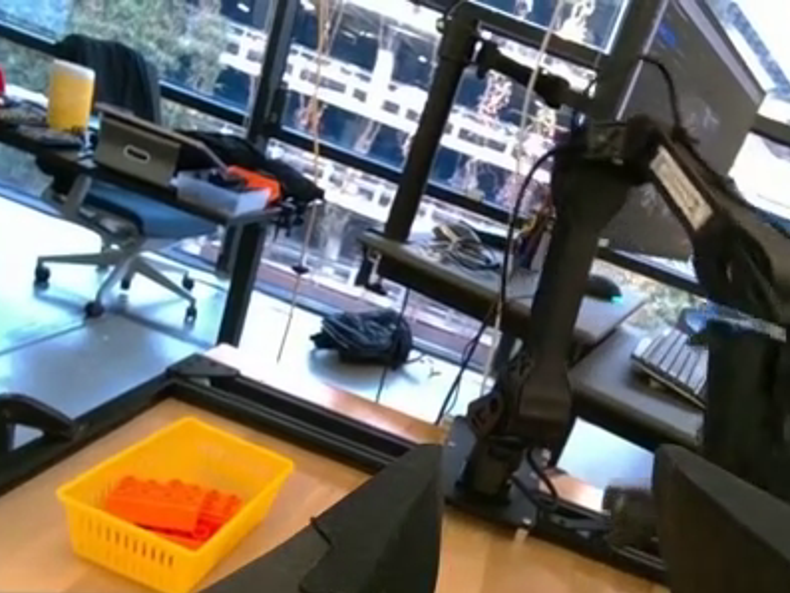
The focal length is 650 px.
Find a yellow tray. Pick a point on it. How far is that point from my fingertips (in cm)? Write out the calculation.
Where the fingertips would meet: pixel (549, 477), depth ~ 11.0 cm
Yellow tray: pixel (194, 454), depth ~ 58.7 cm
Ahead = object depth - fingertip depth = 58.7 - 11.0 = 47.7 cm
Right of the fingertips ~ -28.1 cm
Down from the fingertips ~ 6.3 cm
Total distance = sqrt(ahead**2 + right**2 + down**2) = sqrt(47.7**2 + (-28.1)**2 + 6.3**2) = 55.7 cm
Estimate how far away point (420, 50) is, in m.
3.231
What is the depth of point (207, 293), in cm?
339.8
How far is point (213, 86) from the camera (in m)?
3.349
